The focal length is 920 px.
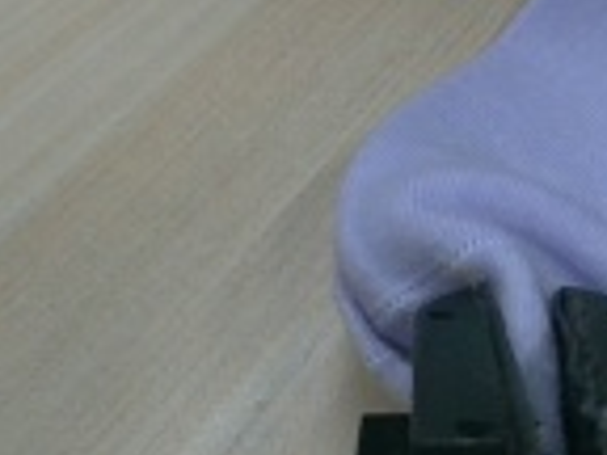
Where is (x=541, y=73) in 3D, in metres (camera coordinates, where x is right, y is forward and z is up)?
(0.043, 0.160, 0.027)

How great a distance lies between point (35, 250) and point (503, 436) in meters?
0.092

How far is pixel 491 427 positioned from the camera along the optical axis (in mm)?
75

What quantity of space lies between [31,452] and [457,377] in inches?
2.69

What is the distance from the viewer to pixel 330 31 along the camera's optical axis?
17.0 centimetres

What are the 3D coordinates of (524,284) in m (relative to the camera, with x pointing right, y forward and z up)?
(0.024, 0.098, -0.006)

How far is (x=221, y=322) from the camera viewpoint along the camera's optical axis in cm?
13.7

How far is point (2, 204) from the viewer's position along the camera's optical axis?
0.150 meters

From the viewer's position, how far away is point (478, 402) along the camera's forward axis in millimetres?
78

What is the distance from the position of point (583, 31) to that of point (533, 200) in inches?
2.58

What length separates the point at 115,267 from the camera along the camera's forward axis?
14.3 centimetres

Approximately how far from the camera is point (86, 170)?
0.153 meters

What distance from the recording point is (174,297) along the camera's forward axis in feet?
0.458

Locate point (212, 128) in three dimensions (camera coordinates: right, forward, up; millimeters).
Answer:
(-14, 158, 16)

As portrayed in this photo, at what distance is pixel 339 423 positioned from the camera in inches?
4.95
